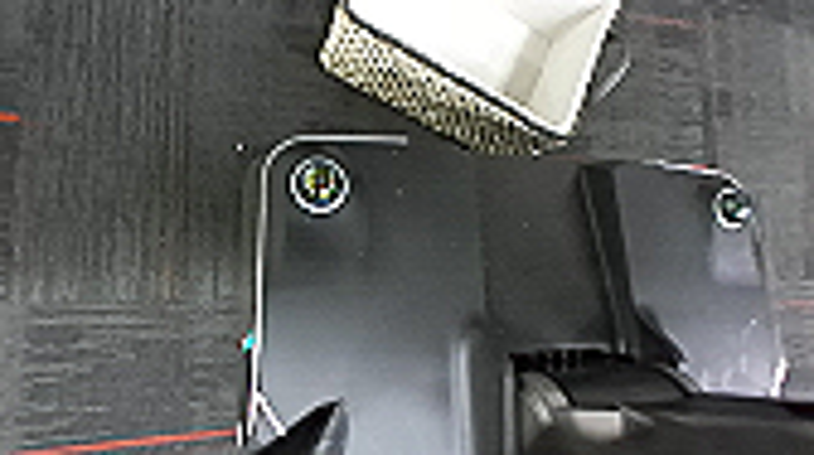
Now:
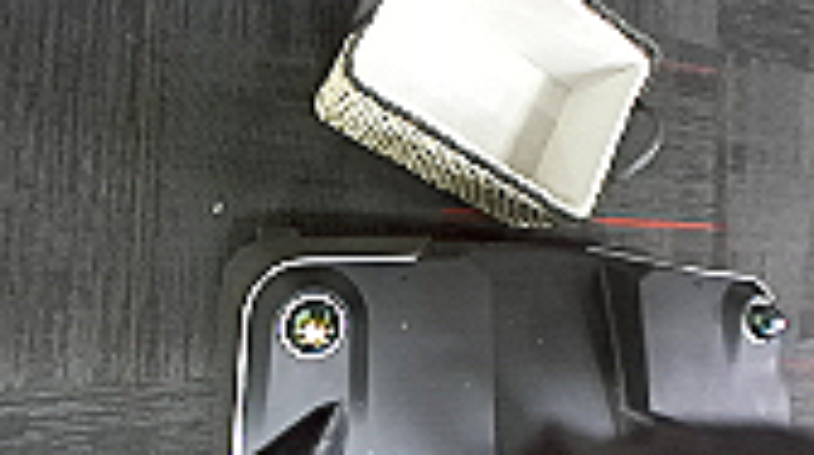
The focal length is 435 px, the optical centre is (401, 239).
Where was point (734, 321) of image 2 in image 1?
[706, 207]
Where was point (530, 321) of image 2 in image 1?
[516, 211]
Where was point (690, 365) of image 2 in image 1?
[669, 247]
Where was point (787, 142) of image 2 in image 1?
[773, 89]
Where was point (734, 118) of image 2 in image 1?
[717, 67]
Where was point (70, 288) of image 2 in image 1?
[115, 216]
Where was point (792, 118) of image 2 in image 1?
[775, 66]
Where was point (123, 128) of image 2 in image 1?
[157, 79]
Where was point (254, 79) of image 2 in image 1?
[266, 38]
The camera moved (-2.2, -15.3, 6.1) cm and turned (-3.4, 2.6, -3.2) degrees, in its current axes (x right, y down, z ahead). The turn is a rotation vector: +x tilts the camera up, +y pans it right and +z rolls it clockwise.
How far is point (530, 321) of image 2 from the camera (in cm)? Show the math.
In image 1: (516, 211)
Lens distortion: small
Without the rotation = (516, 211) rotated by (3.4, -2.6, 3.2) degrees = (498, 191)
Disparity in y = 191 - 321 = -130 px
Pixels from centre = 191 - 239 = -48 px
Depth = (focal length * move down - pixels from centre * move ahead) / disparity = (435 * (-15.3) - (-48) * 6.1) / (-130) = (-6655.5 - (-292.8)) / (-130) = -6362.7 / (-130) = 48.9 cm
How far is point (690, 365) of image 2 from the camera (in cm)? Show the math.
In image 1: (669, 247)
Lens distortion: small
Without the rotation = (669, 247) rotated by (3.4, -2.6, 3.2) degrees = (642, 235)
Disparity in y = 235 - 365 = -130 px
Pixels from centre = 235 - 239 = -4 px
Depth = (focal length * move down - pixels from centre * move ahead) / disparity = (435 * (-15.3) - (-4) * 6.1) / (-130) = (-6655.5 - (-24.4)) / (-130) = -6631.1 / (-130) = 51.0 cm
